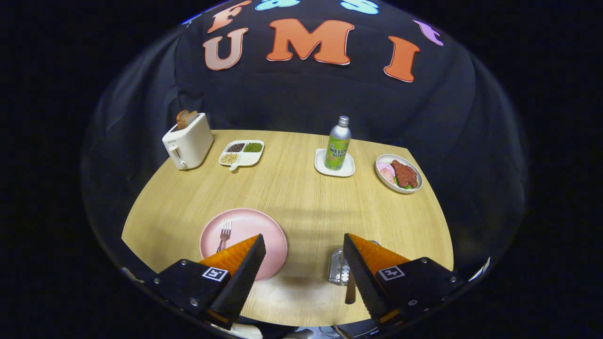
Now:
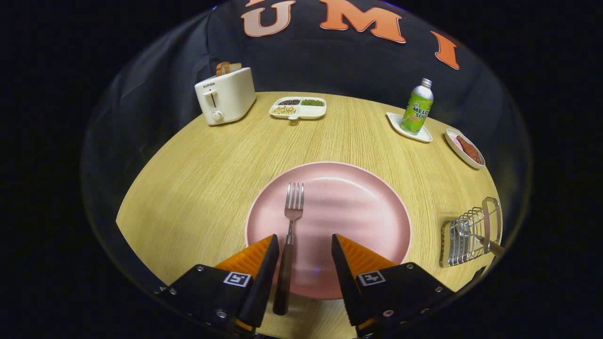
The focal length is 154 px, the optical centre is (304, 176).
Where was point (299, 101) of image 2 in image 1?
[243, 146]
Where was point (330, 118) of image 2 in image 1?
[263, 164]
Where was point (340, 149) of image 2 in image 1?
[261, 194]
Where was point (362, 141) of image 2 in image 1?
[280, 185]
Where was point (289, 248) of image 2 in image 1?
hidden
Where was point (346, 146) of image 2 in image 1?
[266, 190]
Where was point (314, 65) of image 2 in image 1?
[263, 102]
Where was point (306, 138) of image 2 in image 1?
[240, 185]
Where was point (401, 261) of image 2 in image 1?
[278, 271]
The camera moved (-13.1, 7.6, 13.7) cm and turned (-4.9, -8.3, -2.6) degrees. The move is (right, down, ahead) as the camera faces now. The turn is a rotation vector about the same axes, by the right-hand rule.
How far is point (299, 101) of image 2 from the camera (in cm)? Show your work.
Same point in image 1: (243, 146)
Lens distortion: too large to triangulate
Depth by eye: about 41.6 cm
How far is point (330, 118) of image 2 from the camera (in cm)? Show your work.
Same point in image 1: (263, 164)
Lens distortion: too large to triangulate
Depth by eye: about 37.6 cm
